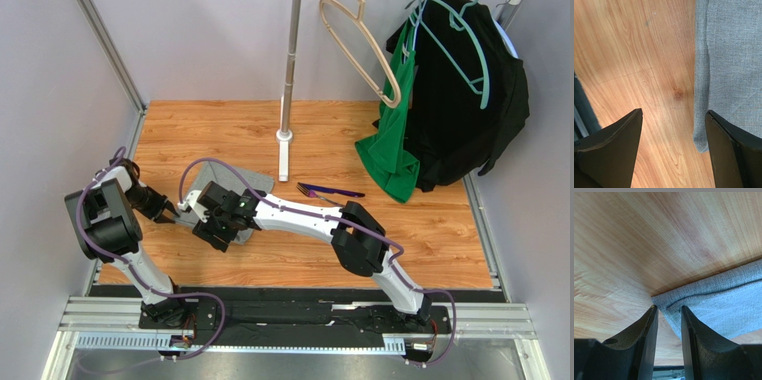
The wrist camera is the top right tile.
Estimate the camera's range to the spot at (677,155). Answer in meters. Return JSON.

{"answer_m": 0.227}

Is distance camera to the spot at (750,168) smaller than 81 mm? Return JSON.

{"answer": true}

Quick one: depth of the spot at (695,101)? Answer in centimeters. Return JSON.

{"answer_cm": 20.4}

